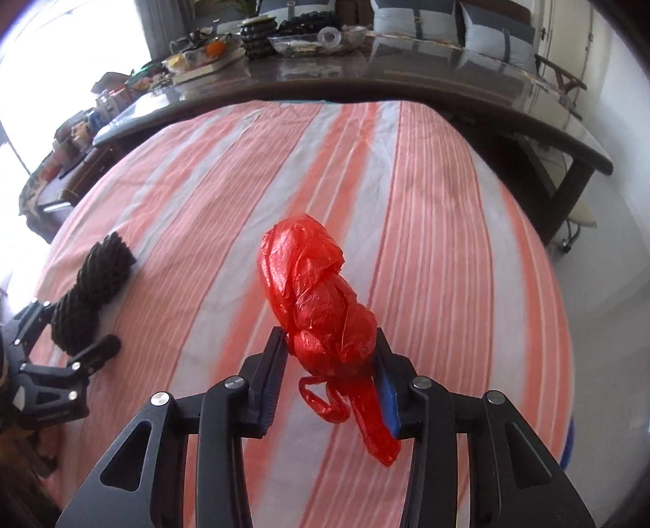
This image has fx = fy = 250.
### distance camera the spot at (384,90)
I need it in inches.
12.2

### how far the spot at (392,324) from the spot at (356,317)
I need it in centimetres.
6.0

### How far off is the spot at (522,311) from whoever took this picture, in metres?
0.133

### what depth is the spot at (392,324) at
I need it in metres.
0.146

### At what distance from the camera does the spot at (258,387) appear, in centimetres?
7.4

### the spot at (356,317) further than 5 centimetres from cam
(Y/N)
Y.

